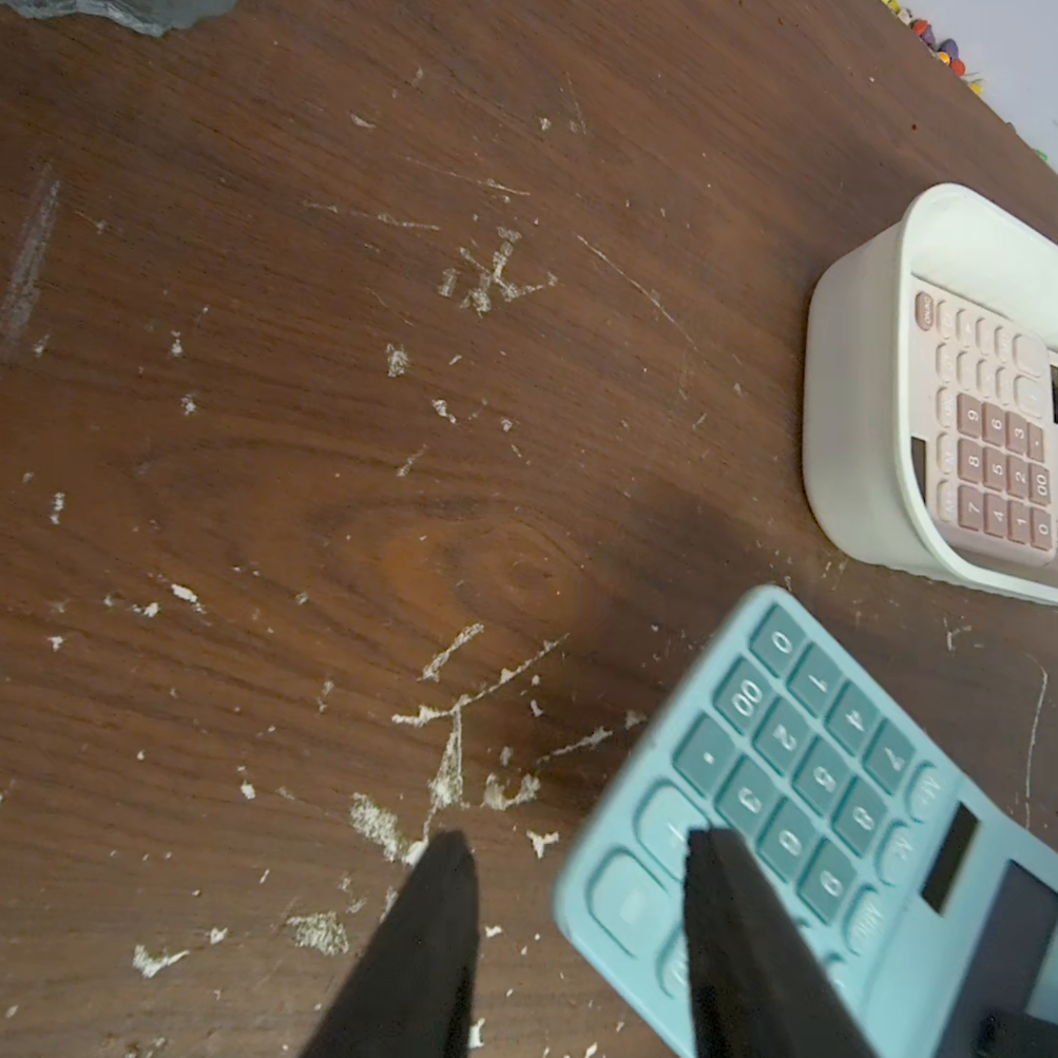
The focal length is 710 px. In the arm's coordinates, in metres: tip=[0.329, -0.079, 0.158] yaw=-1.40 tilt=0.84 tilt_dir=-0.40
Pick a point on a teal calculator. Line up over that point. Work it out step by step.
Teal calculator: at (940, 909)
Going straight down, the gripper lands at: (572, 866)
Gap right in the image: about 0.160 m
Gap up in the image: about -0.048 m
Image right, in the arm's axes = (cos(yaw), sin(yaw)) = (cos(-1.40), sin(-1.40)) = (0.170, -0.985)
Image up, in the arm's axes = (-sin(yaw), cos(yaw)) = (0.985, 0.170)
Move = gap right * image right + gap up * image up = 0.160 * (0.170, -0.985) + (-0.048) * (0.985, 0.170) = (-0.020, -0.166) m
Goal = tip + move = (0.329, -0.079) + (-0.020, -0.166) = (0.309, -0.245) m
Length of the move = sqrt((-0.020)^2 + (-0.166)^2) = 0.167 m
Lined up to begin with (within 0.02 m)? 0.167 >= 0.02, so no
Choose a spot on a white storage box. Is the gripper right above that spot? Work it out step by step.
White storage box: at (955, 242)
Going straight down, the gripper lands at: (572, 866)
Gap right in the image: about 0.266 m
Gap up in the image: about 0.199 m
Image right, in the arm's axes = (cos(yaw), sin(yaw)) = (cos(-1.40), sin(-1.40)) = (0.170, -0.985)
Image up, in the arm's axes = (-sin(yaw), cos(yaw)) = (0.985, 0.170)
Move = gap right * image right + gap up * image up = 0.266 * (0.170, -0.985) + 0.199 * (0.985, 0.170) = (0.241, -0.228) m
Goal = tip + move = (0.329, -0.079) + (0.241, -0.228) = (0.570, -0.307) m
Length of the move = sqrt(0.241^2 + (-0.228)^2) = 0.332 m
Lined up (within 0.02 m)? 0.332 >= 0.02, so no
